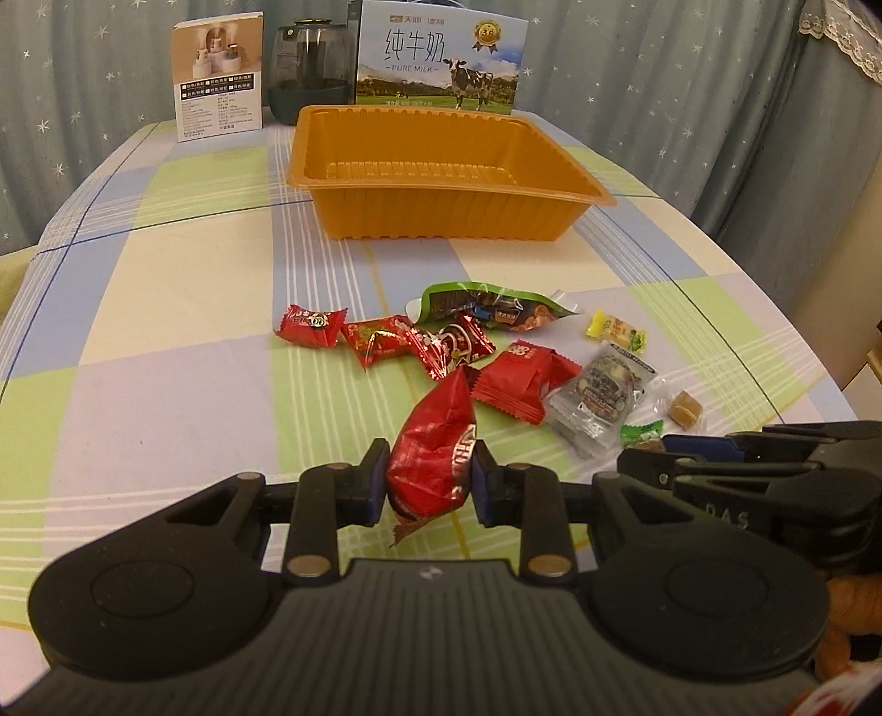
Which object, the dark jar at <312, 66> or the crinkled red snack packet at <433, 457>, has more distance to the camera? the dark jar
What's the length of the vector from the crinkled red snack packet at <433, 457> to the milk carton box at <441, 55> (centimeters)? 62.5 cm
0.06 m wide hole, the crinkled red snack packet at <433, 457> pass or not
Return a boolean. true
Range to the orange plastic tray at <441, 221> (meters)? 0.322 m
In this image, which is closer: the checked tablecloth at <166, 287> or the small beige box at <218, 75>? the checked tablecloth
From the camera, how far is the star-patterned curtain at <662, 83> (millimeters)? 862 mm
